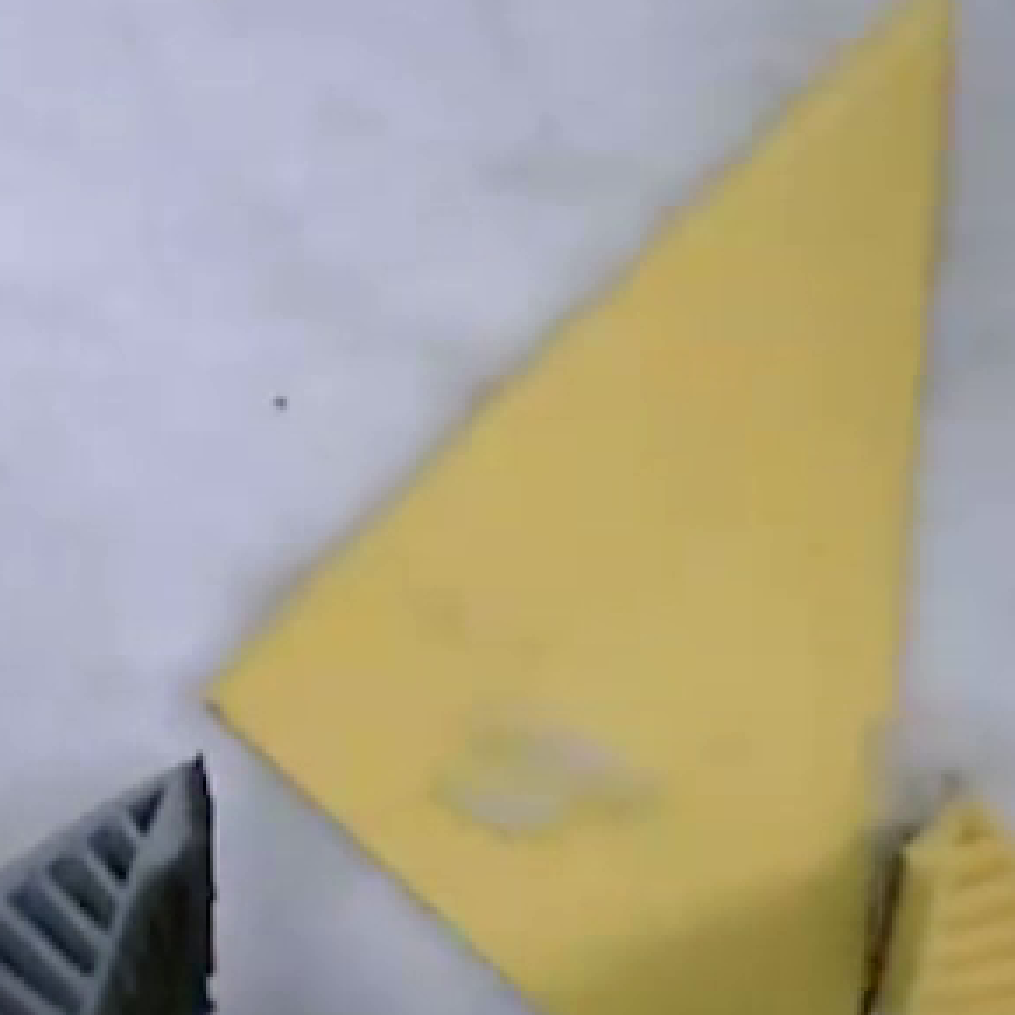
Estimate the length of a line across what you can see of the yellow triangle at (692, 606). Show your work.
Actual span ≈ 4.3 cm
Edge pixels: (317, 572), (899, 625)
Span in pixels = √((899 - 317)² + (625 - 572)²) = 584 px
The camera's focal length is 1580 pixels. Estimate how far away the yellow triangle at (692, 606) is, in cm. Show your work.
Distance from the camera = focal length · actual span / span in pixels = 1580 · 4.3 / 584 = 11.6 cm
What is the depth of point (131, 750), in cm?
13.2
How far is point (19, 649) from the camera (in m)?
0.130
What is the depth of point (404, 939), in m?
0.133
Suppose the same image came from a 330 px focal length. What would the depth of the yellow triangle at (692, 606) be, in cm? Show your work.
Distance from the camera = focal length · actual span / span in pixels = 330 · 4.3 / 584 = 2.4 cm
